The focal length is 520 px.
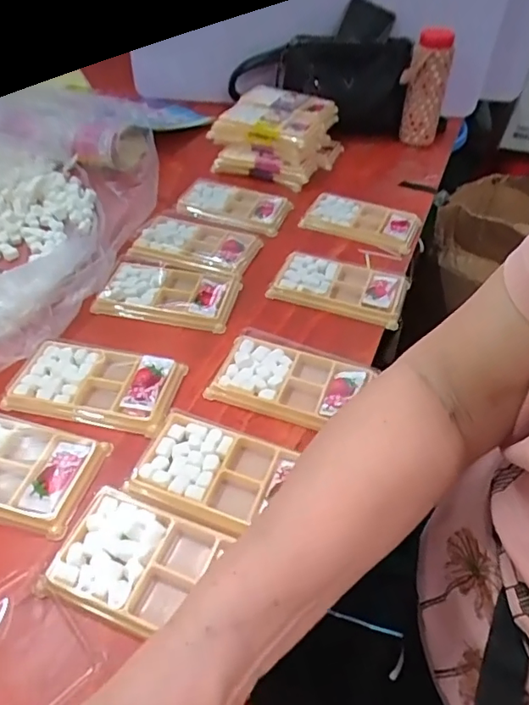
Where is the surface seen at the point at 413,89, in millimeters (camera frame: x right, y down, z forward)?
(227, -402, 788)

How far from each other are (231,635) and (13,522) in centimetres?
21.5

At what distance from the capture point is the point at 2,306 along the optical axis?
0.444 meters

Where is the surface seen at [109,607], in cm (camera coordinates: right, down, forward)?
(-9.4, 15.4, 31.2)

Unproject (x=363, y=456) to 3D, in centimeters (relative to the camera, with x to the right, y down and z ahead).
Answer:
(5.3, 5.6, 27.9)

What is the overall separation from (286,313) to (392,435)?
26.4 cm

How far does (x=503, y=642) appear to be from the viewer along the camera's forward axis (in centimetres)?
32.1

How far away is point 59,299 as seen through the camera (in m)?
0.495

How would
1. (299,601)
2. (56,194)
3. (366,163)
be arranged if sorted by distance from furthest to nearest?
(366,163) → (56,194) → (299,601)

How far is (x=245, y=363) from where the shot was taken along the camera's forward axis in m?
0.456

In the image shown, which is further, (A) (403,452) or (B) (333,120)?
(B) (333,120)

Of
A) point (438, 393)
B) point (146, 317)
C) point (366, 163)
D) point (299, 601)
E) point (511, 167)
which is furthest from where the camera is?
point (511, 167)

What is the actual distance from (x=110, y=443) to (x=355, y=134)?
0.665 m

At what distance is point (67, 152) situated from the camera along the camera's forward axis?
0.666 meters

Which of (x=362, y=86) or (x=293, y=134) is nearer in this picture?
(x=293, y=134)

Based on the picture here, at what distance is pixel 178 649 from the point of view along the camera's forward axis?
20.2cm

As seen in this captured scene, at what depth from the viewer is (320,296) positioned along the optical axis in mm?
529

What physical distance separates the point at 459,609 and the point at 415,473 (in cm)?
14.0

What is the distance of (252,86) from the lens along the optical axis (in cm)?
83.0

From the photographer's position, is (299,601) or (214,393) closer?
(299,601)

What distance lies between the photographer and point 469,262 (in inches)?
27.32

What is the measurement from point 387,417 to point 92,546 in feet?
0.684

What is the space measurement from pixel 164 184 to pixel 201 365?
0.349 metres
